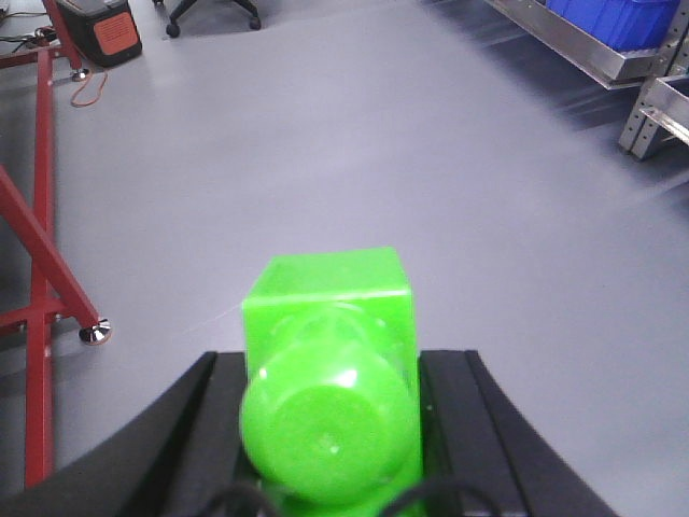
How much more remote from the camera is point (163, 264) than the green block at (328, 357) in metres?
roughly 1.46 metres
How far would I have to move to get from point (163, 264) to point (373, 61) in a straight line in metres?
roughly 1.28 metres
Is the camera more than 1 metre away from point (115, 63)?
yes
